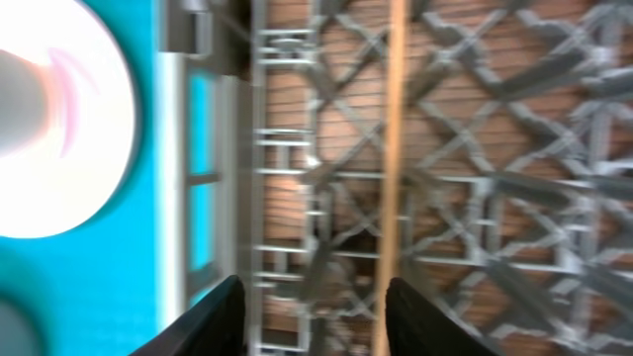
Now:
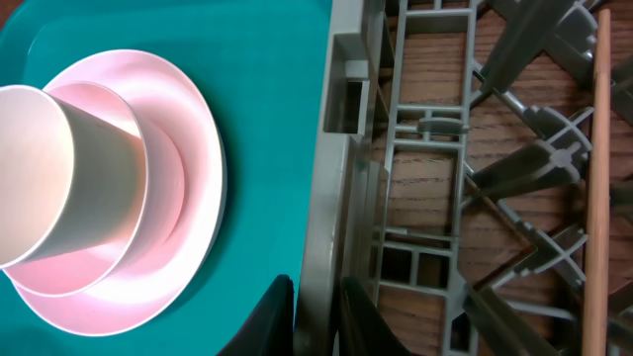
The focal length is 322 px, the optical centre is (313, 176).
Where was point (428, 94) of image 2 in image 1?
[287, 15]
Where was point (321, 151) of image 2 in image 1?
[164, 61]
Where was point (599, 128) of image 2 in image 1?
[394, 38]
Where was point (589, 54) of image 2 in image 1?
out of view
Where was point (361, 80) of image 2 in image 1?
[200, 9]
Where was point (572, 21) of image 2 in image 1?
out of view
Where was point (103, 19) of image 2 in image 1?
out of view
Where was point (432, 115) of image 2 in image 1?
[290, 34]
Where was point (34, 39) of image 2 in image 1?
out of view
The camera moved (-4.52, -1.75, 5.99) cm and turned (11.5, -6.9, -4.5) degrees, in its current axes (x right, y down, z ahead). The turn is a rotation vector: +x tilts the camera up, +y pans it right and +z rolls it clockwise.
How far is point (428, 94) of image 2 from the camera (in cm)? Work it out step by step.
In image 1: (287, 15)
Lens distortion: small
With the camera's turn undone = (287, 15) rotated by (-11.5, 6.9, 4.5) degrees = (336, 89)
Disparity in x = 336 - 428 = -92 px
Pixels from centre = 336 - 313 = 23 px
Depth = (focal length * move right - pixels from centre * move ahead) / disparity = (322 * (-4.52) - 23 * 5.99) / (-92) = (-1455.44 - 137.77) / (-92) = -1593.21 / (-92) = 17.3 cm
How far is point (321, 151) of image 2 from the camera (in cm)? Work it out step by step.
In image 1: (164, 61)
Lens distortion: small
With the camera's turn undone = (164, 61) rotated by (-11.5, 6.9, 4.5) degrees = (221, 125)
Disparity in x = 221 - 321 = -100 px
Pixels from centre = 221 - 313 = -92 px
Depth = (focal length * move right - pixels from centre * move ahead) / disparity = (322 * (-4.52) - (-92) * 5.99) / (-100) = (-1455.44 - (-551.08)) / (-100) = -904.36 / (-100) = 9.0 cm
